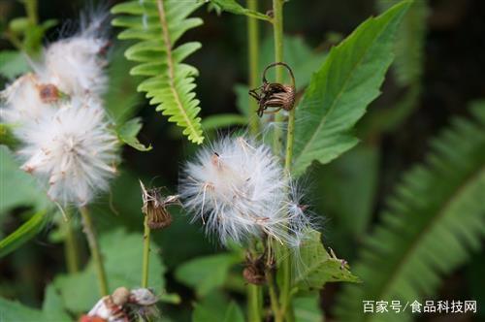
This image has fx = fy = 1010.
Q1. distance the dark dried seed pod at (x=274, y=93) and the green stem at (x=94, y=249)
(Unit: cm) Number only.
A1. 5.7

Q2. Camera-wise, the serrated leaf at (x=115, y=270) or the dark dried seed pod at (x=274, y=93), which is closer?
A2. dark dried seed pod

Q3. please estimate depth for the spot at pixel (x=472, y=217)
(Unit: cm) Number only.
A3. 31.1

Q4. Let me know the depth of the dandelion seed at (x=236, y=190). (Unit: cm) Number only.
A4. 18.0

